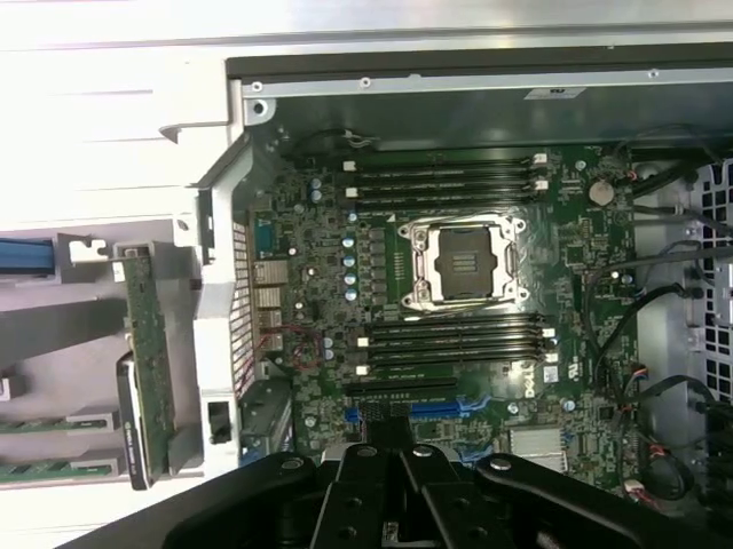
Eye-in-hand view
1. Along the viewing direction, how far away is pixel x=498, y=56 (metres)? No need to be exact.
0.21 m
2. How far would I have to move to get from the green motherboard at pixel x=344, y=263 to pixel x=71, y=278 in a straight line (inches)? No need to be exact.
8 in
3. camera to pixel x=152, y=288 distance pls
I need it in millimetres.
333 mm
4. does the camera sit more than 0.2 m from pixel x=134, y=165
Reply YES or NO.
YES
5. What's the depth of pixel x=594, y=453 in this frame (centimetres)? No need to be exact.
37 cm
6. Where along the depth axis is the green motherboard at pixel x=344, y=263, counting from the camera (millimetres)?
358 mm
